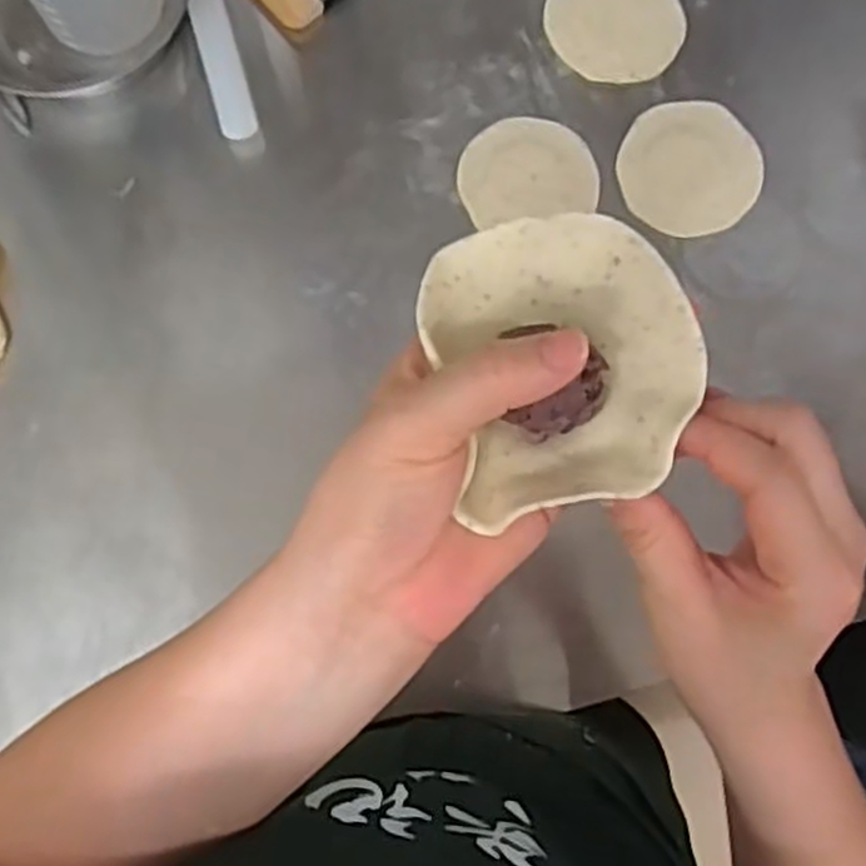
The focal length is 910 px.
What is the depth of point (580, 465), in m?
0.271
